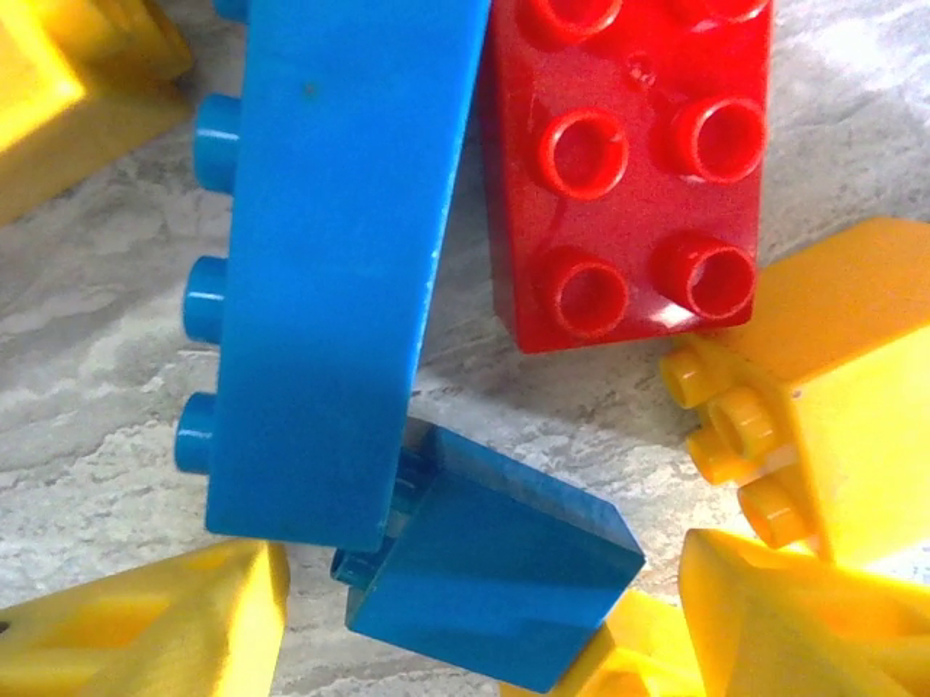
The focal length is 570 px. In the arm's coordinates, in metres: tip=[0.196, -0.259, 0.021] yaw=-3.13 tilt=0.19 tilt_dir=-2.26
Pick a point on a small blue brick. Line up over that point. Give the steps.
Small blue brick: pixel (486, 574)
Going straight down, the gripper lands at: (480, 563)
Gap right in the image ≈ 0.000 m
Gap up in the image ≈ 0.005 m
Image right, in the arm's axes = (cos(yaw), sin(yaw)) = (cos(-3.13), sin(-3.13)) = (-1.000, -0.012)
Image up, in the arm's axes = (-sin(yaw), cos(yaw)) = (0.012, -1.000)
Move = gap right × image right + gap up × image up = 0.000 × (-1.000, -0.012) + 0.005 × (0.012, -1.000) = (0.000, -0.005) m
New position = tip + move = (0.196, -0.259) + (0.000, -0.005) = (0.196, -0.264) m
Distance to move = √(0.000² + (-0.005)²) = 0.005 m
Lined up before the move (within 0.02 m)? 0.005 < 0.02, so yes
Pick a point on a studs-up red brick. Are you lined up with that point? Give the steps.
Studs-up red brick: pixel (627, 161)
Going straight down, the gripper lands at: (480, 563)
Gap right in the image ≈ 0.016 m
Gap up in the image ≈ 0.062 m
Image right, in the arm's axes = (cos(yaw), sin(yaw)) = (cos(-3.13), sin(-3.13)) = (-1.000, -0.012)
Image up, in the arm's axes = (-sin(yaw), cos(yaw)) = (0.012, -1.000)
Move = gap right × image right + gap up × image up = 0.016 × (-1.000, -0.012) + 0.062 × (0.012, -1.000) = (-0.015, -0.062) m
New position = tip + move = (0.196, -0.259) + (-0.015, -0.062) = (0.181, -0.321) m
Distance to move = √((-0.015)² + (-0.062)²) = 0.064 m
Lined up (within 0.02 m)? 0.064 ≥ 0.02, so no
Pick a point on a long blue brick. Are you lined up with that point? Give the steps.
Long blue brick: pixel (342, 262)
Going straight down, the gripper lands at: (480, 563)
Gap right in the image ≈ -0.015 m
Gap up in the image ≈ 0.053 m
Image right, in the arm's axes = (cos(yaw), sin(yaw)) = (cos(-3.13), sin(-3.13)) = (-1.000, -0.012)
Image up, in the arm's axes = (-sin(yaw), cos(yaw)) = (0.012, -1.000)
Move = gap right × image right + gap up × image up = -0.015 × (-1.000, -0.012) + 0.053 × (0.012, -1.000) = (0.016, -0.053) m
New position = tip + move = (0.196, -0.259) + (0.016, -0.053) = (0.212, -0.312) m
Distance to move = √(0.016² + (-0.053)²) = 0.055 m
Lined up (within 0.02 m)? 0.055 ≥ 0.02, so no
